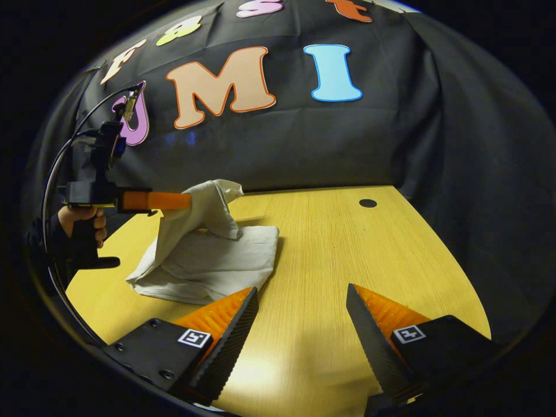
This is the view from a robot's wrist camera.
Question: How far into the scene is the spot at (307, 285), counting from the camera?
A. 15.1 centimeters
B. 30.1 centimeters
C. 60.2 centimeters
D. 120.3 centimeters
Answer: B

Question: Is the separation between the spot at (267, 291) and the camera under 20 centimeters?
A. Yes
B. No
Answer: B

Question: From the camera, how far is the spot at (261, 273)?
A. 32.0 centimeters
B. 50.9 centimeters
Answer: A

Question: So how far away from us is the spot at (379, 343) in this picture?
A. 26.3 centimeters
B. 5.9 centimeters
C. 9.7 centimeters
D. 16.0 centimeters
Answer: B

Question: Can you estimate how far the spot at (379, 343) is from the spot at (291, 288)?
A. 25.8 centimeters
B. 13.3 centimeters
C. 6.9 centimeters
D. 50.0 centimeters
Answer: A

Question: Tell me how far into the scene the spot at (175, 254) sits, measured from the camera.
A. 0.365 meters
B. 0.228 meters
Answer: A

